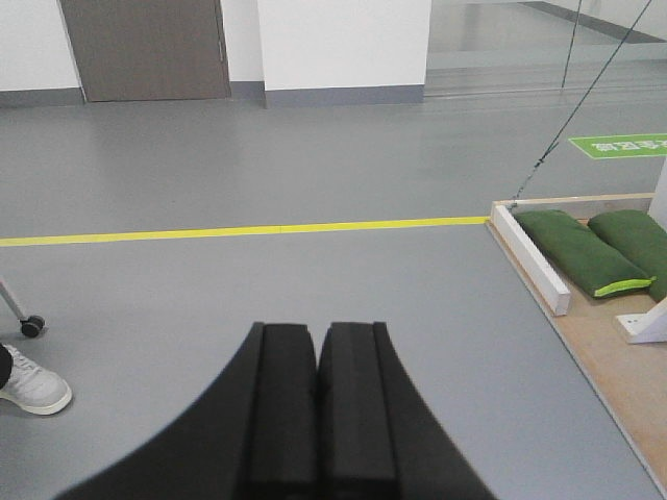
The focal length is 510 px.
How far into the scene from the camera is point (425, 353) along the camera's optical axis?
1.33m

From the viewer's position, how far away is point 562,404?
3.866ft

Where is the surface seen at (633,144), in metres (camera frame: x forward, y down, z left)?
(2.450, -0.393, -1.475)

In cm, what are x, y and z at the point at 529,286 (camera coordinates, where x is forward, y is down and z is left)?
(154.1, 17.7, -62.3)

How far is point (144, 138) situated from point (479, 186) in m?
1.73

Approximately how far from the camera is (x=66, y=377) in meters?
1.30

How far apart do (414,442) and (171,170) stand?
240.5 centimetres

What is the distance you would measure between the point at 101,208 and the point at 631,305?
1.87 meters

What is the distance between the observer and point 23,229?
6.421ft

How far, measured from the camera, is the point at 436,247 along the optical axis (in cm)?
174.6

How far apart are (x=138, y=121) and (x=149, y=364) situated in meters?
2.00

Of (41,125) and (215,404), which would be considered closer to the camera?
(215,404)

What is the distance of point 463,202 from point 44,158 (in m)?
1.99

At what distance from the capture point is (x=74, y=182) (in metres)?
2.30

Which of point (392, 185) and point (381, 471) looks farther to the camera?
point (392, 185)

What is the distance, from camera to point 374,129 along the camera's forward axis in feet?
8.91

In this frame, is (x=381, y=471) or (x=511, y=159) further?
(x=511, y=159)

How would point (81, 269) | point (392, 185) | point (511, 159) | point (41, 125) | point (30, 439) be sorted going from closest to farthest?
point (30, 439) < point (81, 269) < point (392, 185) < point (511, 159) < point (41, 125)

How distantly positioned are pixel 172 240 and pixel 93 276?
0.950 ft

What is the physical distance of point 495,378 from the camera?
1250mm

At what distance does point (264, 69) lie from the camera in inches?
117.20

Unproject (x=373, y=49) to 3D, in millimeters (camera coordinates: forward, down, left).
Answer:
(2941, -1013, -303)

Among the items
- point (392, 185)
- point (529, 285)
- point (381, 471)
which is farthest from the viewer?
point (392, 185)
